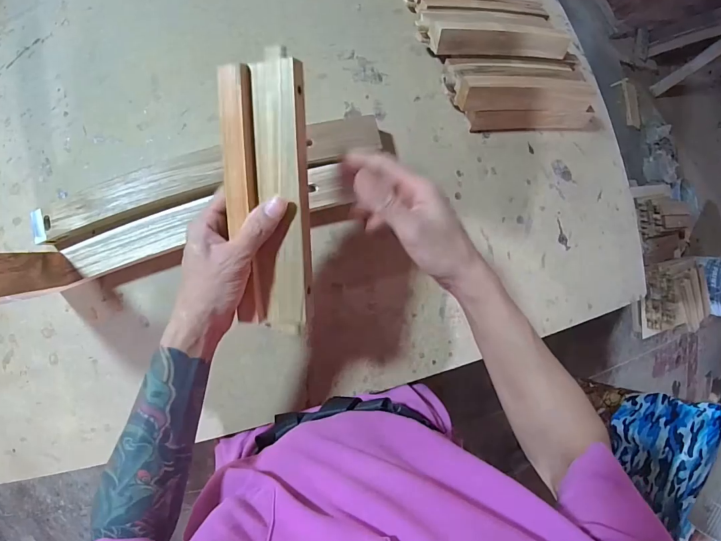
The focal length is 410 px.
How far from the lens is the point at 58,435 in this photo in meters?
0.46

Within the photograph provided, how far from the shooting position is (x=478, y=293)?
332mm

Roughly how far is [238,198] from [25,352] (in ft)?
1.47

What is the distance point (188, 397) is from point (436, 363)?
1.149 ft

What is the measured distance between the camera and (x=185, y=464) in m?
0.30

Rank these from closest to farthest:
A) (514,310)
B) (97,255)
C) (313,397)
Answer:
(514,310), (97,255), (313,397)

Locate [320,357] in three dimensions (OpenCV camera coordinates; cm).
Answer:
(-5.1, 11.1, 51.8)

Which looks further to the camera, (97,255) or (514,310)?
(97,255)

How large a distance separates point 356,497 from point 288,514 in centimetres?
5.2

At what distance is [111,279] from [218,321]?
0.27 m

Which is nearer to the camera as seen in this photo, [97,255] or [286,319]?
[286,319]

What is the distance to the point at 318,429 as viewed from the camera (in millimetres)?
396

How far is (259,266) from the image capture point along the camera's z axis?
324 mm

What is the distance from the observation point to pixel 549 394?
31.8 centimetres

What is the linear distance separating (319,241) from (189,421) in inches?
10.98

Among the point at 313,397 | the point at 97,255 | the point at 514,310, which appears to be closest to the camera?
the point at 514,310

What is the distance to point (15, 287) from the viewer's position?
0.30 m

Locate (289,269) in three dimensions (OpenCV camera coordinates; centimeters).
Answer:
(-5.6, -0.1, 32.4)

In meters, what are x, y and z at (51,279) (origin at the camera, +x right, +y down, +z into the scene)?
(-0.352, -0.005, 0.380)

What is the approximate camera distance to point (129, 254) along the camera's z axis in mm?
434

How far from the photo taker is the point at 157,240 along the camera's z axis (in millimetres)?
444

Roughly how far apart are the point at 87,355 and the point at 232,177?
1.209 feet
